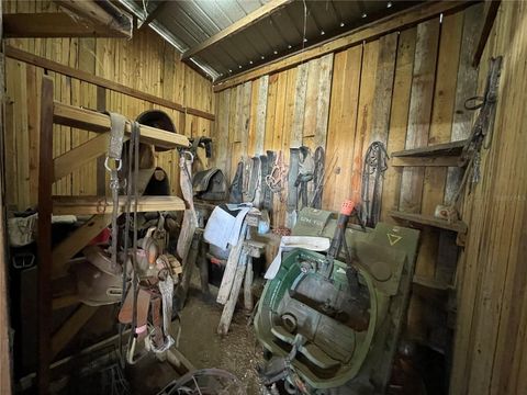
Q: For the surface at (x=204, y=255) and the surface at (x=461, y=79), how much farther from the camera is the first, in m?
A: 0.7 meters
Q: Compute the depth of the white cloth at (x=293, y=245) in camera coordinates. Answer in m.
A: 1.5 meters
Q: If I'm looking through this camera, how far away is the surface at (x=74, y=91), in m?
A: 1.9 meters
Q: From the camera, how far is the surface at (x=390, y=134), in m?
A: 1.6 meters
Q: Determine the distance from the surface at (x=390, y=134) to the white cloth at (x=293, y=245). Answer in m.
A: 0.9 meters
